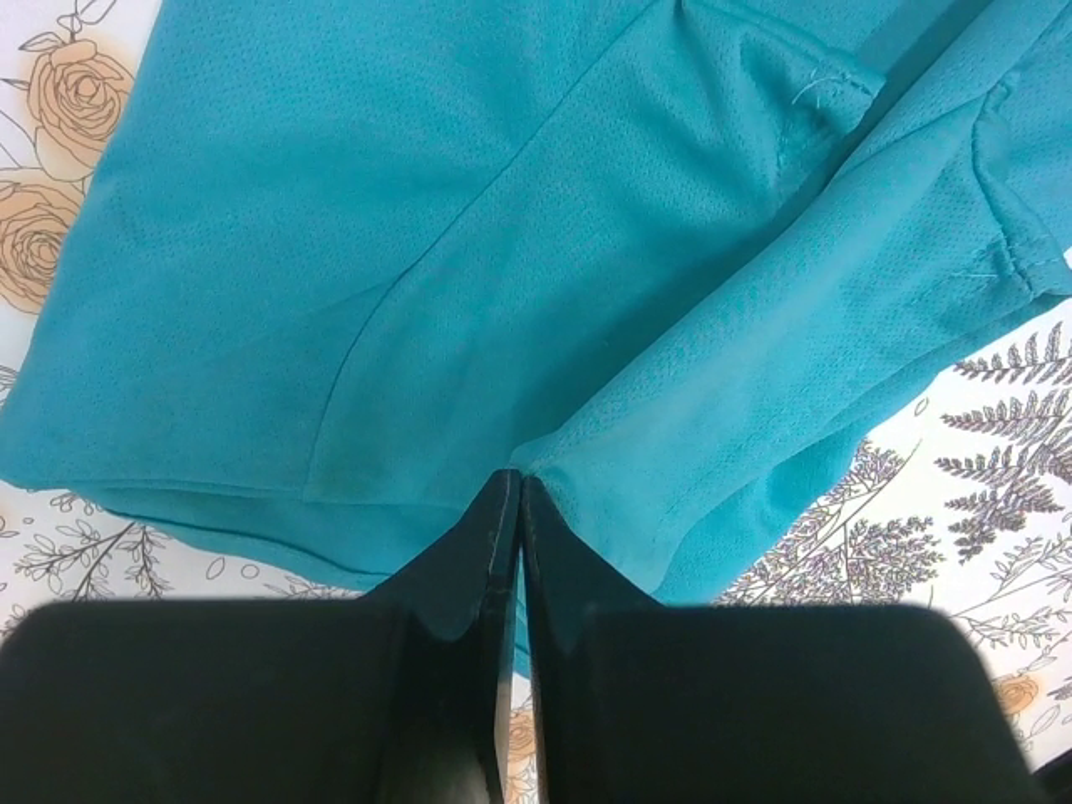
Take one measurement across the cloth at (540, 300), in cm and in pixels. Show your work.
Actual size ≈ 27.3 cm
Edges: (49, 300), (1056, 300)
Size in the image = 1056 - 49 = 1007 px
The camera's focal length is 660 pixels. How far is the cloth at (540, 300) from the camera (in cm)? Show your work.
Distance = focal length × actual size / size in the image = 660 × 27.3 / 1007 = 17.9 cm
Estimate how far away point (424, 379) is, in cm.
18.9
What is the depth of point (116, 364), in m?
0.178
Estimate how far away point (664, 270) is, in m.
0.178
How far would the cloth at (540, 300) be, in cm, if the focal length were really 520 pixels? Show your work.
Distance = focal length × actual size / size in the image = 520 × 27.3 / 1007 = 14.1 cm
